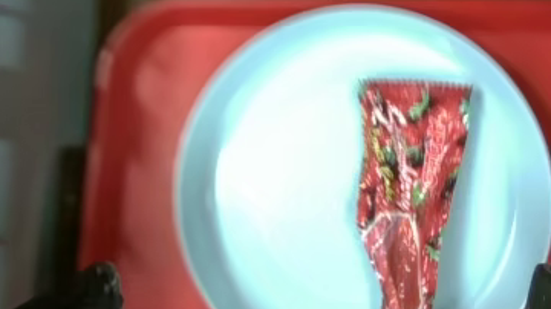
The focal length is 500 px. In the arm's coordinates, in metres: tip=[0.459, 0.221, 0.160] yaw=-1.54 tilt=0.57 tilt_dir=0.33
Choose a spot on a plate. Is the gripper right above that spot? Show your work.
Plate: pixel (268, 165)
Spot straight below the gripper: (382, 210)
Gap right in the image ≈ -0.061 m
Gap up in the image ≈ 0.021 m
Image right, in the arm's axes = (cos(yaw), sin(yaw)) = (cos(-1.54), sin(-1.54)) = (0.031, -1.000)
Image up, in the arm's axes = (-sin(yaw), cos(yaw)) = (1.000, 0.031)
Move = gap right × image right + gap up × image up = -0.061 × (0.031, -1.000) + 0.021 × (1.000, 0.031) = (0.019, 0.062) m
Goal = tip + move = (0.459, 0.221) + (0.019, 0.062) = (0.478, 0.283) m
Length of the move = √(0.019² + 0.062²) = 0.065 m
Lined up (within 0.02 m)? 0.065 ≥ 0.02, so no
